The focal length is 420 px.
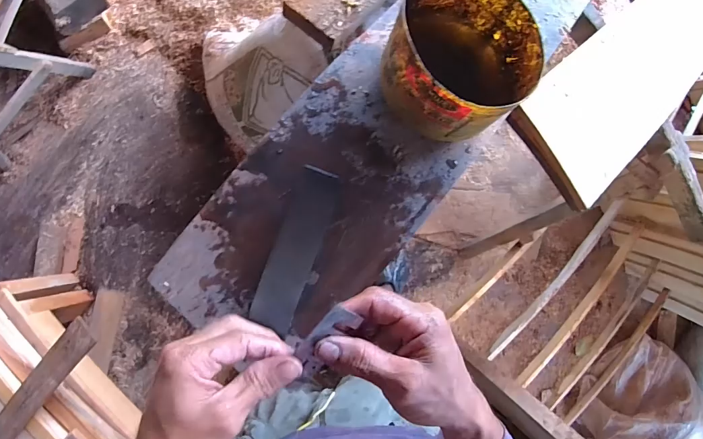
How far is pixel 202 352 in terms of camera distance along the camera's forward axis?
23.8 cm

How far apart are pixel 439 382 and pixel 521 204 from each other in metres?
1.365

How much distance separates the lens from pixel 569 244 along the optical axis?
4.850 ft

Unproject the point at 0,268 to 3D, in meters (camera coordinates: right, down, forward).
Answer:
(-1.374, 0.139, 1.194)

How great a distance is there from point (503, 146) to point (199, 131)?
1.068 meters

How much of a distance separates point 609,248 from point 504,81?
142.1 centimetres

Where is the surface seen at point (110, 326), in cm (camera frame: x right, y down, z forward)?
(-81.8, 34.9, 120.2)

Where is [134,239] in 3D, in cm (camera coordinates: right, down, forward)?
(-72.7, 5.0, 126.0)

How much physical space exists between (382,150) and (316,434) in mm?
381

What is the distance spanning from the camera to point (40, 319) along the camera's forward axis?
832 mm

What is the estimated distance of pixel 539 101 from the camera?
0.578 metres

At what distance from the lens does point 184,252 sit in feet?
1.581

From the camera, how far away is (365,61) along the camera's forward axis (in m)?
0.529

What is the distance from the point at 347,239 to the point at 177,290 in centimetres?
22.1

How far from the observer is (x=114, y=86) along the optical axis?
128.8 centimetres

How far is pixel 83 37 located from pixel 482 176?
1.532 metres

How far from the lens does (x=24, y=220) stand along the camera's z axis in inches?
47.26

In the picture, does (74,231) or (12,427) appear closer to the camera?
(12,427)

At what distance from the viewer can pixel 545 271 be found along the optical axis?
4.732 ft
